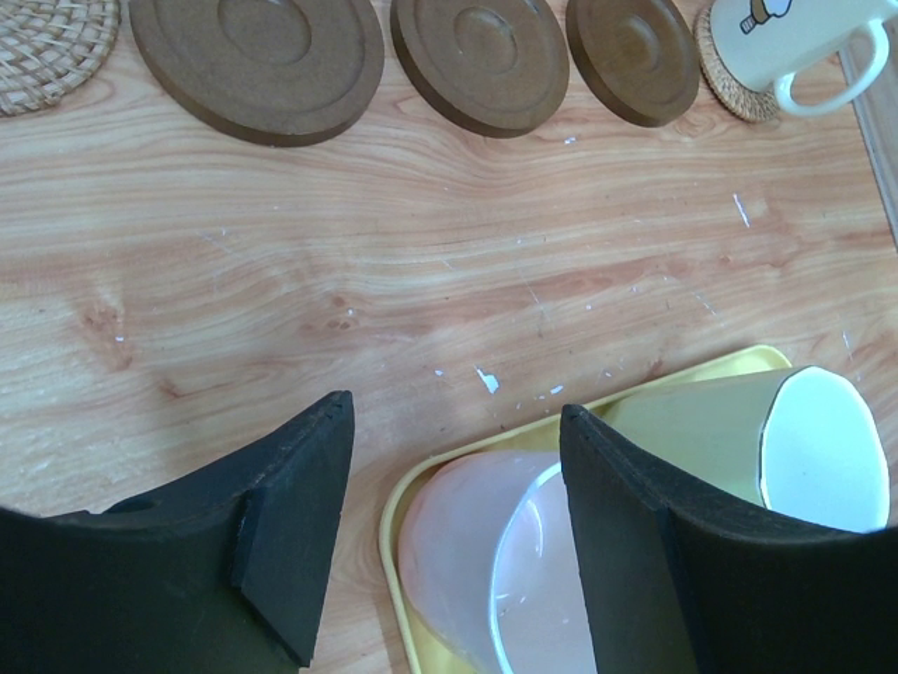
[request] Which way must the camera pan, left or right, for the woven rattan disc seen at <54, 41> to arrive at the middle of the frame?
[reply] left
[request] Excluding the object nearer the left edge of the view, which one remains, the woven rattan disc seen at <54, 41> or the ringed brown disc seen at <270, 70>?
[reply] the ringed brown disc
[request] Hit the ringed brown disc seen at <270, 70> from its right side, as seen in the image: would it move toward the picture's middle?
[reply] no
